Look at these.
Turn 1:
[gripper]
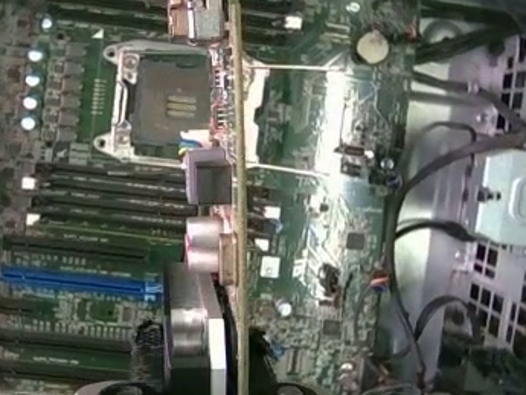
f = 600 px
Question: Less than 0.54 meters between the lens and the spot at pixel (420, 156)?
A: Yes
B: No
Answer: A: Yes

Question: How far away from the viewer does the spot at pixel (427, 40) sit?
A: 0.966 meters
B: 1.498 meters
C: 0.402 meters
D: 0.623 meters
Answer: C: 0.402 meters

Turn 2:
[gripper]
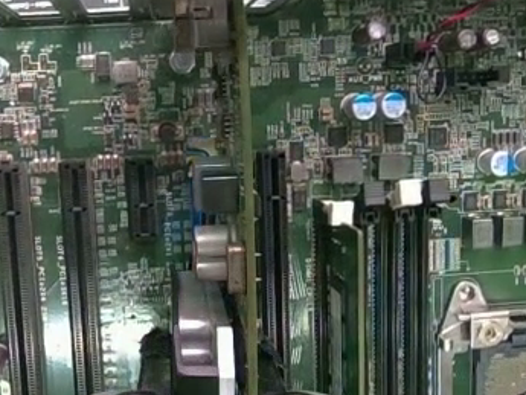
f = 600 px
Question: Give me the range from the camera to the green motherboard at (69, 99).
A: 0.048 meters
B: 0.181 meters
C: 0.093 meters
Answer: B: 0.181 meters

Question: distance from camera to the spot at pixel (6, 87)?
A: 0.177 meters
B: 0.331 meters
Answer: A: 0.177 meters

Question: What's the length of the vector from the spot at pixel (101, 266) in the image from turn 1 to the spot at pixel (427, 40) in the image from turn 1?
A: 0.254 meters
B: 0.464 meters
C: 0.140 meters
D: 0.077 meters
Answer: A: 0.254 meters

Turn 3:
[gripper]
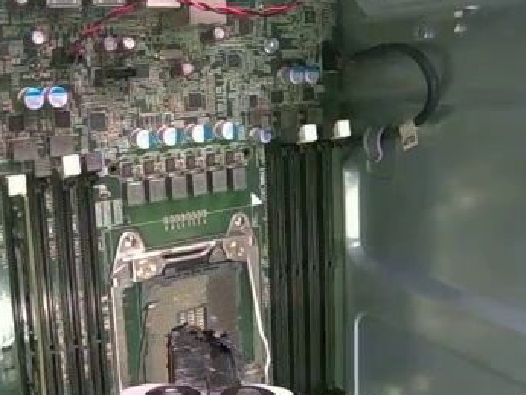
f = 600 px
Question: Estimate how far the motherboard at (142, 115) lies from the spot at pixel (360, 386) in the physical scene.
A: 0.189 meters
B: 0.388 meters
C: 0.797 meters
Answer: A: 0.189 meters

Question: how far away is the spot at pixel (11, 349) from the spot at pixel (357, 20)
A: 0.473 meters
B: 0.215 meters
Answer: B: 0.215 meters

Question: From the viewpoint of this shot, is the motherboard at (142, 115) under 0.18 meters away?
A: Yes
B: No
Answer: B: No

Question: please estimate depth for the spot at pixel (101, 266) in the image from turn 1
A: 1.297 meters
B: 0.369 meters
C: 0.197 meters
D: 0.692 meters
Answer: B: 0.369 meters

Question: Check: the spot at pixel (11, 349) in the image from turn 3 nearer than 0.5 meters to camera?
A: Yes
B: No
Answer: A: Yes

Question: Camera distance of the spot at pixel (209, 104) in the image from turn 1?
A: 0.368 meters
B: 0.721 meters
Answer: A: 0.368 meters

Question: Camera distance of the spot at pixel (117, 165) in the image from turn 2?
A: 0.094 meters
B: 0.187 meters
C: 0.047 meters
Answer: B: 0.187 meters

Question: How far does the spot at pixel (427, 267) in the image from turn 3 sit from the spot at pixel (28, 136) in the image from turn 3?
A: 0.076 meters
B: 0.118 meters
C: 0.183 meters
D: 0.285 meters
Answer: C: 0.183 meters

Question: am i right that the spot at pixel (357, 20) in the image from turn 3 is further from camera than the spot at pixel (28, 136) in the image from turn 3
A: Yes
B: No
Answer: A: Yes

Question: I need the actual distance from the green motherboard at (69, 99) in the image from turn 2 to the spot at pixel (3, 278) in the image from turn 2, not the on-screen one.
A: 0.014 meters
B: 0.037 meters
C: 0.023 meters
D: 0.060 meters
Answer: D: 0.060 meters

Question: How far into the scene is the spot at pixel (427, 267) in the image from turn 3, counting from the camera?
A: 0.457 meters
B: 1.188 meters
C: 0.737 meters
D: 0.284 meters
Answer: D: 0.284 meters

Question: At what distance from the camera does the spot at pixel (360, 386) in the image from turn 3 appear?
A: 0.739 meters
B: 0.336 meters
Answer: B: 0.336 meters

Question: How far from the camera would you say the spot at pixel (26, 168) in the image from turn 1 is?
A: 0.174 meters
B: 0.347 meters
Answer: B: 0.347 meters

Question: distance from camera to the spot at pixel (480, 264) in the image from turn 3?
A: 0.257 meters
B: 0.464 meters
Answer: A: 0.257 meters

